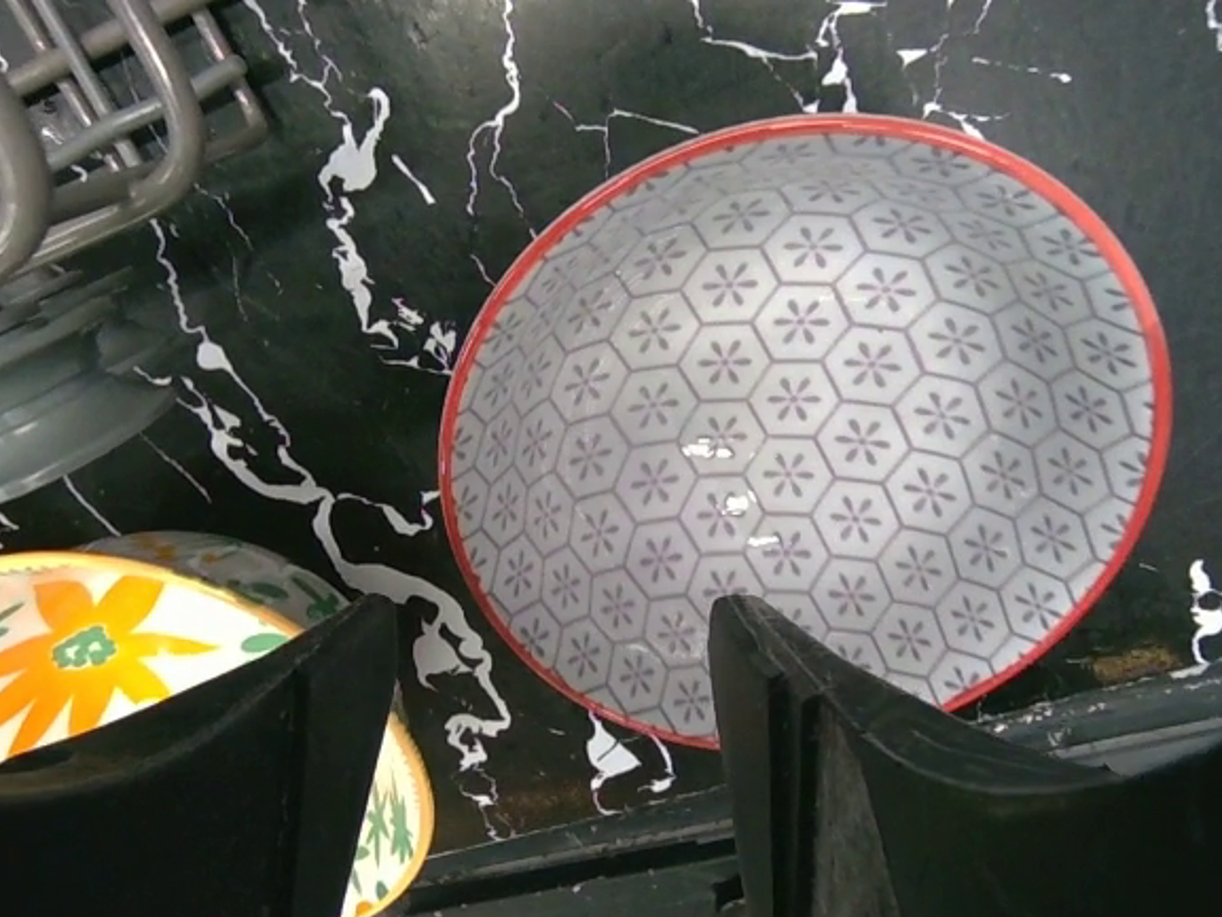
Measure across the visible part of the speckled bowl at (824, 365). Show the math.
Real span ~ 11.3 cm
Opposite edges: (442, 484), (1164, 362)
Apparent span = sqrt((1164 - 442)**2 + (484 - 362)**2) = 732 px
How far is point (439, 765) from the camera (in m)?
0.256
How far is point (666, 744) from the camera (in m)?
0.248
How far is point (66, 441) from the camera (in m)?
0.099
